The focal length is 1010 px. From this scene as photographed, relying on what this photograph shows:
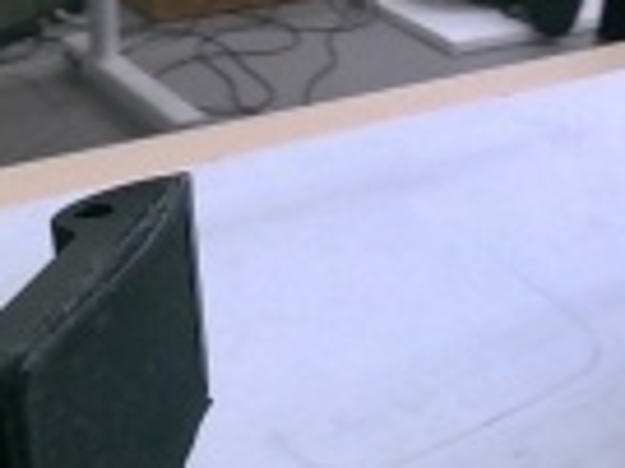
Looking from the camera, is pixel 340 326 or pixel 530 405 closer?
pixel 530 405

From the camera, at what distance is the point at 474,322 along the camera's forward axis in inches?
16.60

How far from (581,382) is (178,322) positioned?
0.318 metres

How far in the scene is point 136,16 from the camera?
2.568 meters

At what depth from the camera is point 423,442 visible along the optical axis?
0.360 meters

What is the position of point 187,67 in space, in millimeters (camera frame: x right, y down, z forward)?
(-271, -375, 2303)

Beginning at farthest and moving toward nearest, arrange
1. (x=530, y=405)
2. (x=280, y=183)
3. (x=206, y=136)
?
1. (x=206, y=136)
2. (x=280, y=183)
3. (x=530, y=405)

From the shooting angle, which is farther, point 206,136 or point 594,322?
point 206,136

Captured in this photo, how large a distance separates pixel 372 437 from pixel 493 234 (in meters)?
0.156

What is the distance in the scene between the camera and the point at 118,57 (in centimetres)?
215.4

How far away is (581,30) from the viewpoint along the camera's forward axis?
251.9cm

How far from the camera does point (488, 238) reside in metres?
0.480

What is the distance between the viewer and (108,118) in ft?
6.822

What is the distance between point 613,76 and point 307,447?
1.373ft

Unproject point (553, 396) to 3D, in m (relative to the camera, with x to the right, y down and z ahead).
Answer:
(0.093, 0.063, 0.382)

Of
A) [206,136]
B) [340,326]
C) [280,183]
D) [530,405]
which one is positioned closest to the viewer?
[530,405]

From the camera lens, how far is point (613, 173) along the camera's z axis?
0.542 meters

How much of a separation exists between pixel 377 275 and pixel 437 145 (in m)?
0.139

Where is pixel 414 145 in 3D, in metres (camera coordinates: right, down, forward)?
(0.058, -0.049, 0.562)

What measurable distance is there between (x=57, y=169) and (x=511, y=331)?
25.8 cm

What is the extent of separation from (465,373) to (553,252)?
0.344 ft

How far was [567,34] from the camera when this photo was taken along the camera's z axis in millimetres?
2505
